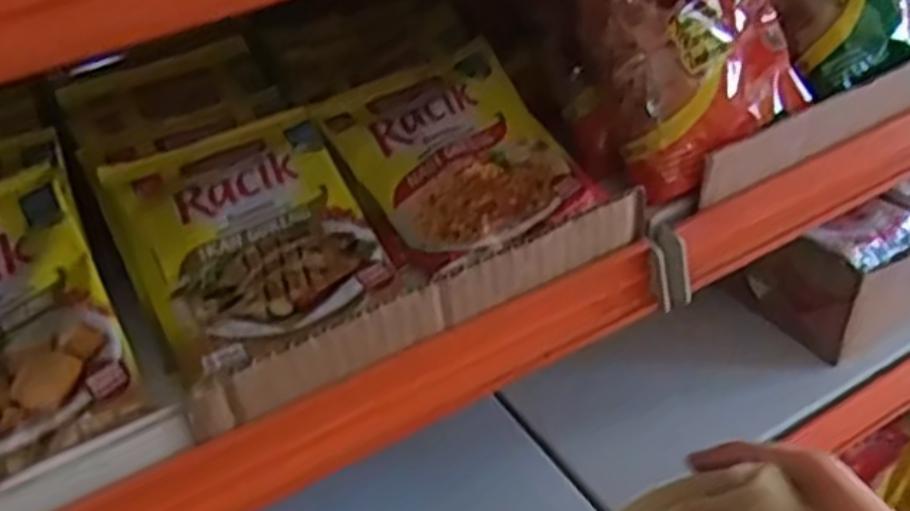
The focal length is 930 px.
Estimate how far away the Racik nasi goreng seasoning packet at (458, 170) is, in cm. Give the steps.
Edge pixels: (410, 69), (507, 243)
Actual span ~ 9.7 cm
Span in the image = sqrt((507 - 410)**2 + (243 - 69)**2) = 199 px
Depth = focal length * actual span / span in the image = 930 * 9.7 / 199 = 45.3 cm
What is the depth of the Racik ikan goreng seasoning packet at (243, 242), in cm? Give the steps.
Edge pixels: (136, 287), (350, 191)
Actual span ~ 10.6 cm
Span in the image = sqrt((350 - 136)**2 + (287 - 191)**2) = 235 px
Depth = focal length * actual span / span in the image = 930 * 10.6 / 235 = 41.9 cm
